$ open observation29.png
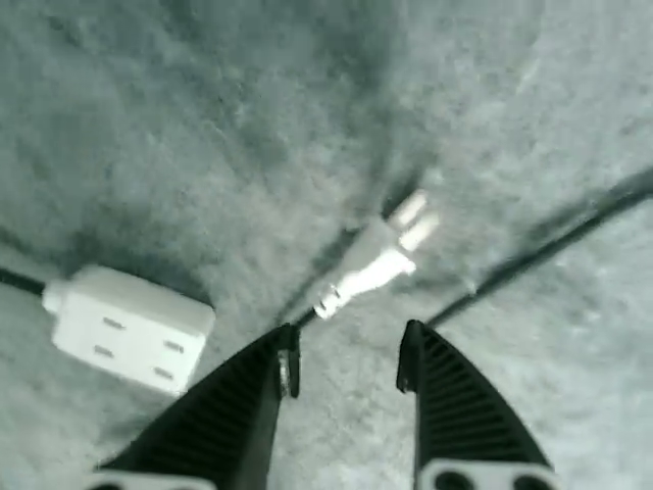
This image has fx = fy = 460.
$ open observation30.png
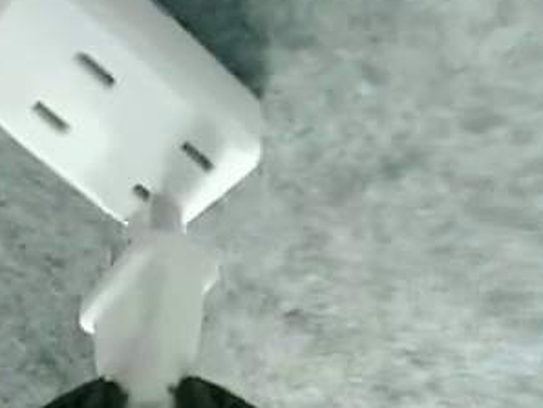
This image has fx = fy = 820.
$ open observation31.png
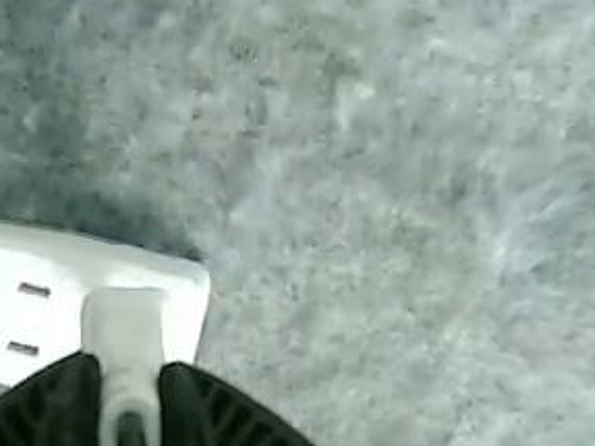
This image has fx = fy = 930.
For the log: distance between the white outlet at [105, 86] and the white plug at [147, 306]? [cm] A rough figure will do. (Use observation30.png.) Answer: Approximately 4 centimeters.
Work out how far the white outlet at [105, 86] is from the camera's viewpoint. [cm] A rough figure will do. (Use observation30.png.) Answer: 13 centimeters or so.
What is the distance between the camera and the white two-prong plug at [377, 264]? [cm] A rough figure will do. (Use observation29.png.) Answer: The white two-prong plug at [377, 264] sits about 16 centimeters away.
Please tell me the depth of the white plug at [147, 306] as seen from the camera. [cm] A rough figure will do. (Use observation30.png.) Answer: Roughly 12 centimeters from the viewpoint.
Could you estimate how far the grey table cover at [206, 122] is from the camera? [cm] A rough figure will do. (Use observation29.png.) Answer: 15 centimeters, roughly.
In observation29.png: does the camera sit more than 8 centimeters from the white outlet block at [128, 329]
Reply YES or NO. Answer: YES
